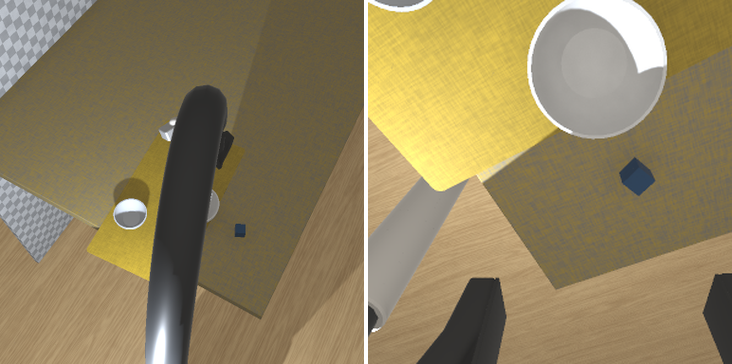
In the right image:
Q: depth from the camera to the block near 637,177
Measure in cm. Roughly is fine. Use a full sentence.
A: From where the picture was taken, the block near 637,177 is about 31 centimetres away.
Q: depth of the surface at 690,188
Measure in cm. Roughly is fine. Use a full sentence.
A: From where the picture was taken, the surface at 690,188 is about 34 centimetres away.
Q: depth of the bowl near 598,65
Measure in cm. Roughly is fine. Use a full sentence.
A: From where the picture was taken, the bowl near 598,65 is about 28 centimetres away.
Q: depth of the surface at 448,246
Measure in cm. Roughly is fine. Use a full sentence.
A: From where the picture was taken, the surface at 448,246 is about 162 centimetres away.
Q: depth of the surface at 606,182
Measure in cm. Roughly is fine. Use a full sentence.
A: From where the picture was taken, the surface at 606,182 is about 35 centimetres away.
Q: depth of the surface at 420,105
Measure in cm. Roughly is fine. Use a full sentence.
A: From where the picture was taken, the surface at 420,105 is about 32 centimetres away.
